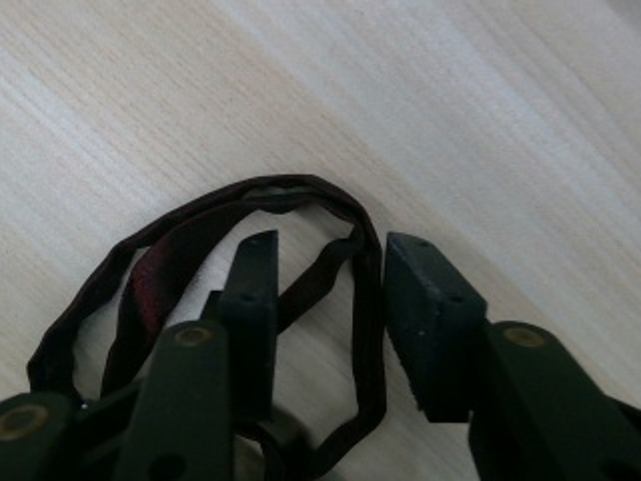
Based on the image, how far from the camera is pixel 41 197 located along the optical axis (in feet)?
0.369

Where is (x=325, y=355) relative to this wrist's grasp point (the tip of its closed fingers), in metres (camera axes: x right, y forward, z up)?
(-0.001, 0.007, -0.025)

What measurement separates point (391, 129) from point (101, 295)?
3.41 inches

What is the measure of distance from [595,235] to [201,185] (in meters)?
0.104

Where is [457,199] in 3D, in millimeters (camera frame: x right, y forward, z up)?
(36, 116, 11)

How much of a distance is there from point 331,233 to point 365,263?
13 millimetres

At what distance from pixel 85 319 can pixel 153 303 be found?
37mm

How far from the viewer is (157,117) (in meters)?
0.111

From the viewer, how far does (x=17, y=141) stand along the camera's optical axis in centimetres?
11.1

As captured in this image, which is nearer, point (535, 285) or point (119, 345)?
point (119, 345)

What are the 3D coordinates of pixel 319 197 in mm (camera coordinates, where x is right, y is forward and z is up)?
(0, 107, 11)

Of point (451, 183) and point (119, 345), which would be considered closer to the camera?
point (119, 345)

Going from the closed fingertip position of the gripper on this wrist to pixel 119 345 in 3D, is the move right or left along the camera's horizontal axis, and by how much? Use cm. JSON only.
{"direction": "left", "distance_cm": 4.7}

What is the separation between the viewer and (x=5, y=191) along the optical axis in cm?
11.2

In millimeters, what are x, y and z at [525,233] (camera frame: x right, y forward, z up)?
(54, 117, 2)

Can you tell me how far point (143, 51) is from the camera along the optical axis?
10.9cm

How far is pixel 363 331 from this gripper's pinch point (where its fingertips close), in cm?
2.1

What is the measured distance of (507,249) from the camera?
0.118m

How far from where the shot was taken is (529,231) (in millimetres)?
117

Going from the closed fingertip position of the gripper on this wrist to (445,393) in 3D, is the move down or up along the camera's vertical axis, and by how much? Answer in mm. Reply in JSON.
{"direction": "down", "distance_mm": 20}

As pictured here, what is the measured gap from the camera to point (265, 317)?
0.233ft

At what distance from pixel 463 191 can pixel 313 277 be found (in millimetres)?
45

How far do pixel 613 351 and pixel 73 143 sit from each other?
156 millimetres

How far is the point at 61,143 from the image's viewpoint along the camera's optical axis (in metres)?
0.111
